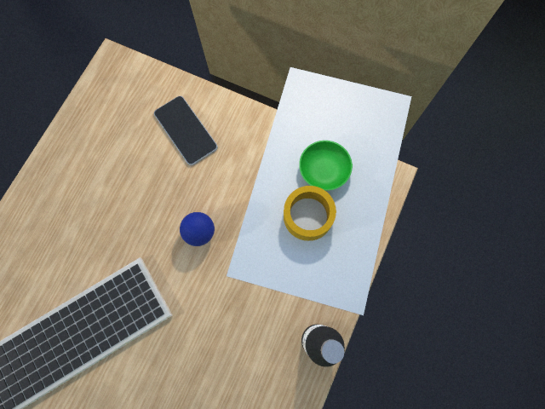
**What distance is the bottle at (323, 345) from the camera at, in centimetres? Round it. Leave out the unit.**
57

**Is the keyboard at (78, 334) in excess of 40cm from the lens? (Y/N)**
Y

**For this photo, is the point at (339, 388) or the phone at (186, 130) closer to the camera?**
phone at (186, 130)

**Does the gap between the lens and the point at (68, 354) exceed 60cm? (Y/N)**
Y

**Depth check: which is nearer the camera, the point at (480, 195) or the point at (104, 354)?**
point at (104, 354)

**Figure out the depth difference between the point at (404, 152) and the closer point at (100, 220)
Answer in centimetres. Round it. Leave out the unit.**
71

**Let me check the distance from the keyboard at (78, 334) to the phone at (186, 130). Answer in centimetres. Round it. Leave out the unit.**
45

